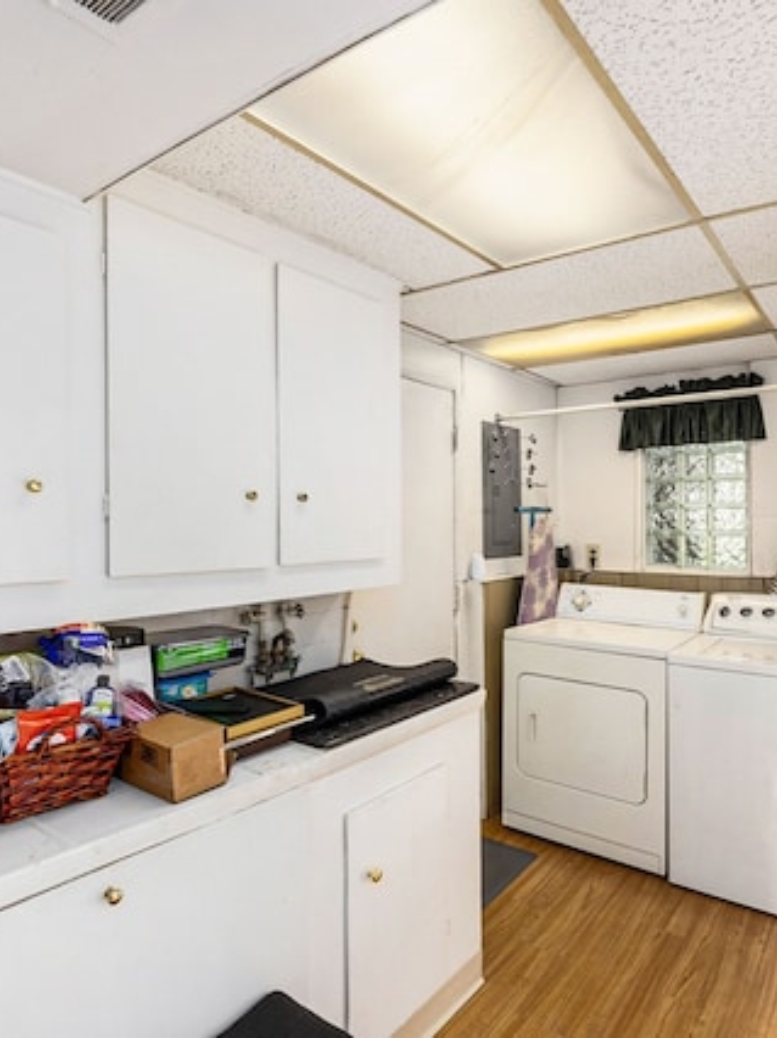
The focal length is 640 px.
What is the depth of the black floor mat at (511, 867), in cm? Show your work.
Opposite edges: (485, 837), (485, 907)
Actual size ≈ 31.3 cm
Size in the image = 907 − 837 = 70 px
Depth = focal length × actual size ÷ size in the image = 640 × 31.3 ÷ 70 = 286.2 cm
